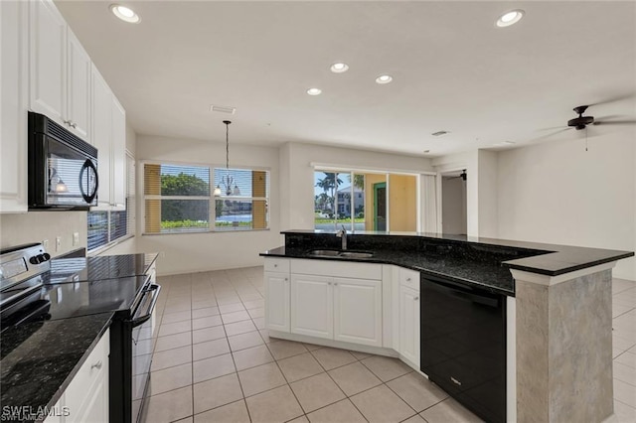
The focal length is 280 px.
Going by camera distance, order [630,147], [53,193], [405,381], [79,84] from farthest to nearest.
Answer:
[630,147] → [405,381] → [79,84] → [53,193]

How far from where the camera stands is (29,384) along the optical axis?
2.58 feet

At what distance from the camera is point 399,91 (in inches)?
130

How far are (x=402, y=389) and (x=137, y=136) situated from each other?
582 cm

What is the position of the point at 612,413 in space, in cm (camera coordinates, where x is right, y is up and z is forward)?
(190, -130, 179)

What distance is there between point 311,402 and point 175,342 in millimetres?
1669

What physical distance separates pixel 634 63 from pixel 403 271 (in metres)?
2.98

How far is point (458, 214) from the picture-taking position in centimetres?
859

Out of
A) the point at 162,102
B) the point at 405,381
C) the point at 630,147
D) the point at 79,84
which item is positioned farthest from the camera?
the point at 630,147

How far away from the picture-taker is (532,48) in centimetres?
239

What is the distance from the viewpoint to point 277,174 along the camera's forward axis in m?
6.44

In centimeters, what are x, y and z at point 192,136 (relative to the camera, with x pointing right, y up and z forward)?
(-244, 146, 539)

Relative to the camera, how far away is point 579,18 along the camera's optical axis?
2.01 metres

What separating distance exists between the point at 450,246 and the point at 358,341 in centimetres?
126

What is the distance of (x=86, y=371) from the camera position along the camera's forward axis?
101 cm

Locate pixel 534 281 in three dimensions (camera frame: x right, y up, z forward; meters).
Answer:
(1.13, -0.36, 1.44)

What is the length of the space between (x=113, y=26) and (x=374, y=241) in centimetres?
301

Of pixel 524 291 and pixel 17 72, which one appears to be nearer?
pixel 17 72

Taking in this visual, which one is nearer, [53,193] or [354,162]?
[53,193]

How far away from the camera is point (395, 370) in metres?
2.32

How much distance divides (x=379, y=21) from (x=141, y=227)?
5.28 m

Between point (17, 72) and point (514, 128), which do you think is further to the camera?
point (514, 128)

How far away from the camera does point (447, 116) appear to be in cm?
420
